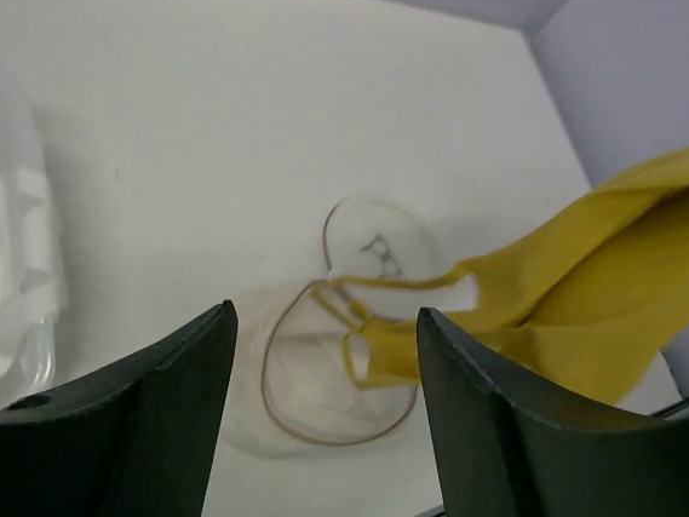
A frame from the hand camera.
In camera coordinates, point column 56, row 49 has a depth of 0.477m.
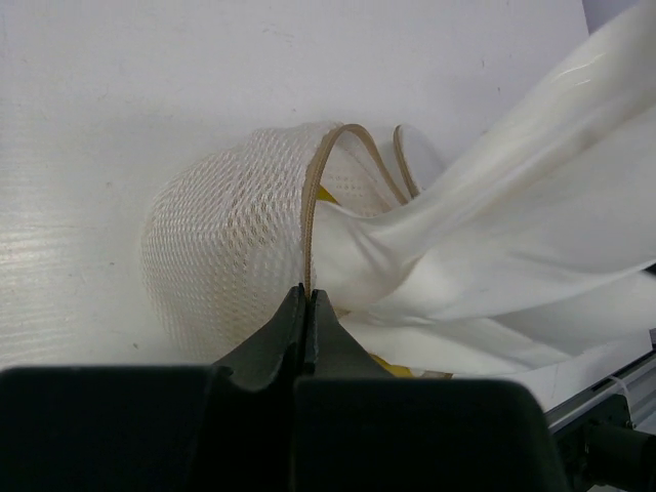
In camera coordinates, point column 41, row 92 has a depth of 0.230m.
